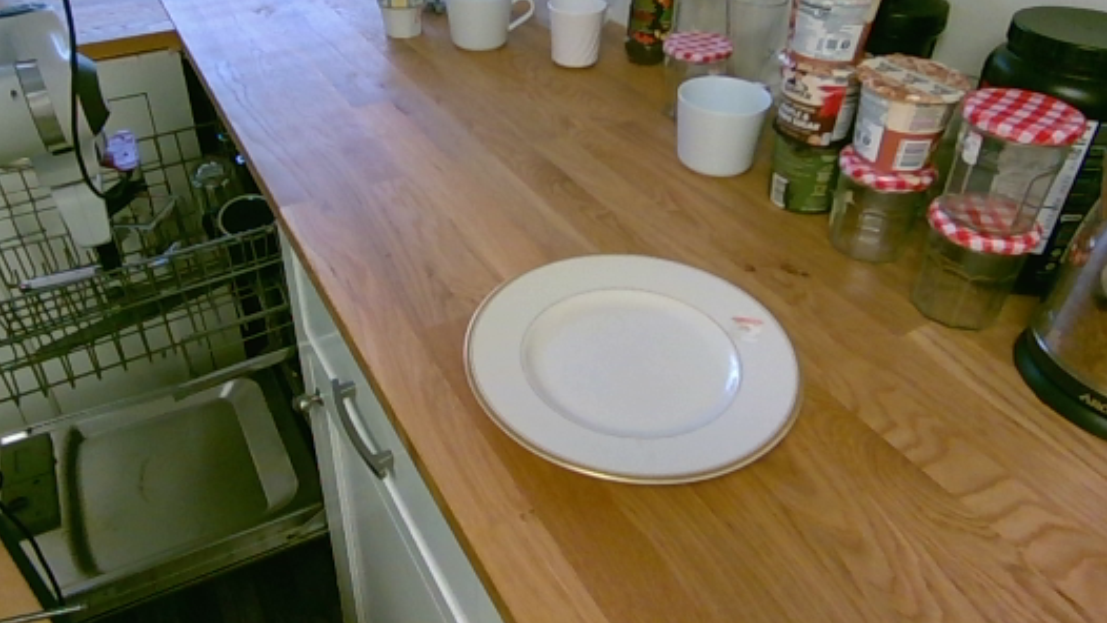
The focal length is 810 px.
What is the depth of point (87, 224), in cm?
91.1
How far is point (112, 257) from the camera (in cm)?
103.8
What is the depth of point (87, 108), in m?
0.826
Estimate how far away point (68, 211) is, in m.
0.898
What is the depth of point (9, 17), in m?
0.834
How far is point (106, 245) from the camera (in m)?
1.021
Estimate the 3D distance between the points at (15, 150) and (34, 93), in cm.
6.2
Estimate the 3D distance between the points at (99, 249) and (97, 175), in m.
0.157
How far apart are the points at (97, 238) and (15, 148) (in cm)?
15.2
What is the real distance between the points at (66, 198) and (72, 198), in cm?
0.6
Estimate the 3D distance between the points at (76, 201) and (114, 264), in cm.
17.0
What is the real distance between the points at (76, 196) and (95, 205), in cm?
2.1
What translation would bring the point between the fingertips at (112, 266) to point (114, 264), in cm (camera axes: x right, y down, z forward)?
0.8, -0.3, -1.0
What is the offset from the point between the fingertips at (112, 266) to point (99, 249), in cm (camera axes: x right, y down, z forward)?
0.1, -2.3, -3.5
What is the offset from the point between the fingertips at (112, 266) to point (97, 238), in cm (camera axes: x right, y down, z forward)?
4.7, -3.9, -13.2
